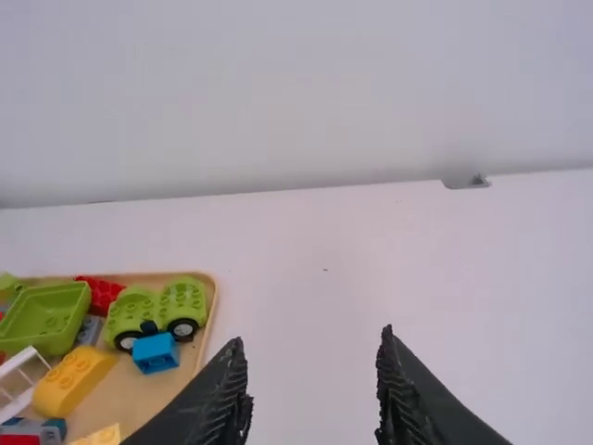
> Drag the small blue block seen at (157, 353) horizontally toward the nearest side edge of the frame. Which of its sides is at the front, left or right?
left
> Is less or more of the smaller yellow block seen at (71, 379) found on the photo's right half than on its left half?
less
